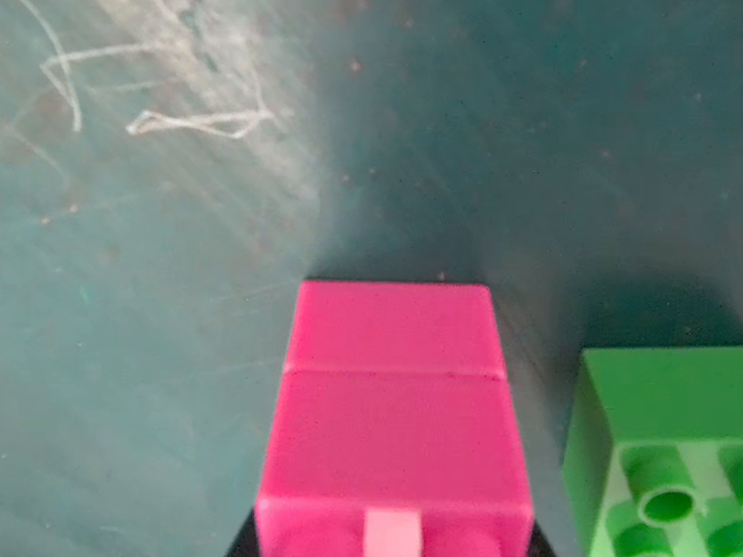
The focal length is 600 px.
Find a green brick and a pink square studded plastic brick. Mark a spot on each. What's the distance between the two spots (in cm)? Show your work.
Green brick: pixel (694, 441), depth ≈ 9.3 cm
Pink square studded plastic brick: pixel (391, 493), depth ≈ 7.1 cm
Offset across the image ≈ 4.8 cm
Depth offset = 9.3 - 7.1 = 2.2 cm
Total distance = √(offset across the image² + depth offset²) = √(4.8² + 2.2²) = 5.3 cm
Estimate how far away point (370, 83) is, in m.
0.086
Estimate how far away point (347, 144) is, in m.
0.091
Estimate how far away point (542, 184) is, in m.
0.094
